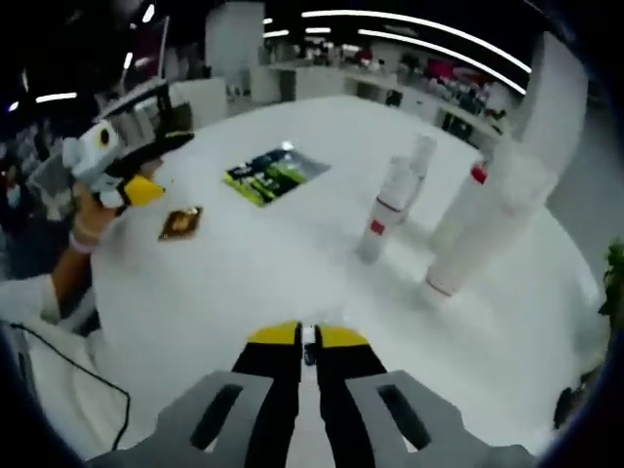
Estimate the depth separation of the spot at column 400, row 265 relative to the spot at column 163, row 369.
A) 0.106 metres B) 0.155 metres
A
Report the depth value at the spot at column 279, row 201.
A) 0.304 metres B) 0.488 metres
A
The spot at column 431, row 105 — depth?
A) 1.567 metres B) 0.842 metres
A
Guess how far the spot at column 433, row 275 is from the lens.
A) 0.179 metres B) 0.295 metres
A
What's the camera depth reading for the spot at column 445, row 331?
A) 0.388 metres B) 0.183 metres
B
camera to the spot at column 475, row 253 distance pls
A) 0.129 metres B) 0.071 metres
A
